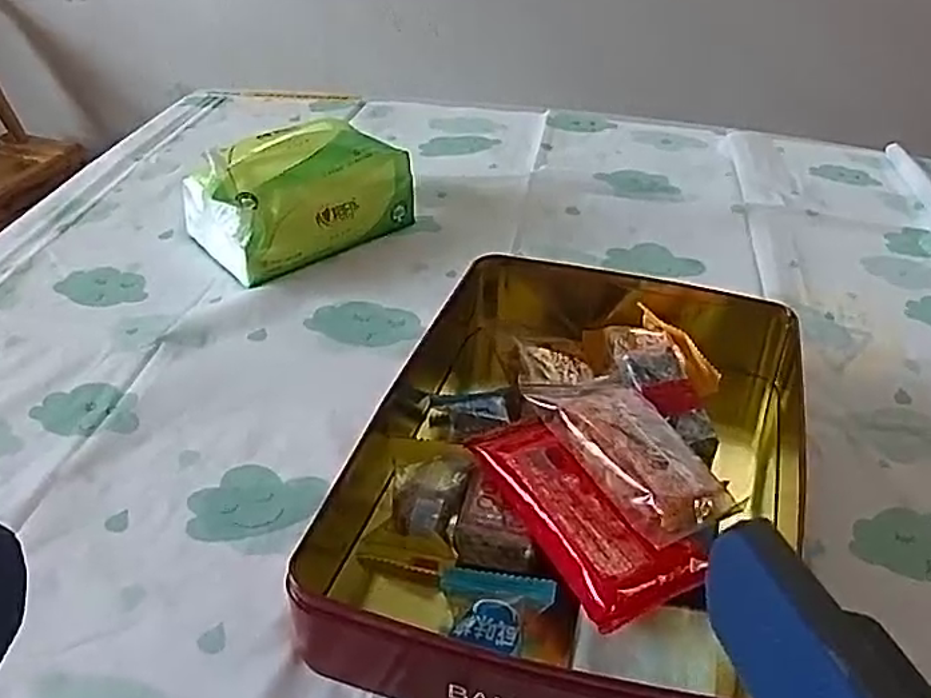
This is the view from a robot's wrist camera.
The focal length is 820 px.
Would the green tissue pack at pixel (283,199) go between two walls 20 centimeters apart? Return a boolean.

True

